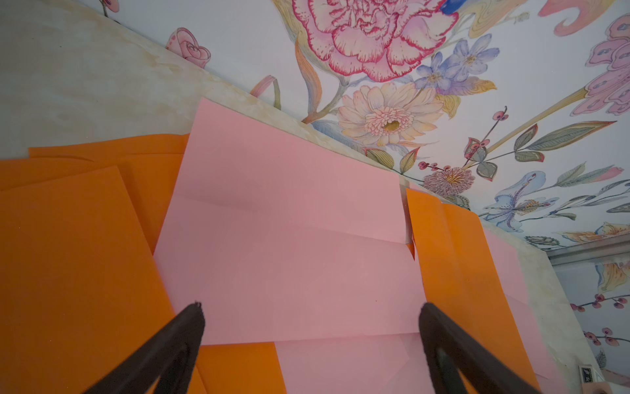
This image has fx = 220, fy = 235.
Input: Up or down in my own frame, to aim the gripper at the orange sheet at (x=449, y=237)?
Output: Move the gripper down.
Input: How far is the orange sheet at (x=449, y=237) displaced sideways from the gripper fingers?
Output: Maybe 22.3 centimeters to the right.
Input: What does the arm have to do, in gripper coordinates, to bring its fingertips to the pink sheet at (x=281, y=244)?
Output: The gripper should go 3.1 centimeters to the left, 5.6 centimeters down and 11.5 centimeters forward.
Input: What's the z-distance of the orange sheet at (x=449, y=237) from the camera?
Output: Approximately 35.7 centimeters.
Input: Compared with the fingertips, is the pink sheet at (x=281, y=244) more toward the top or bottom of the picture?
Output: The pink sheet at (x=281, y=244) is nearer the top of the picture than the fingertips.
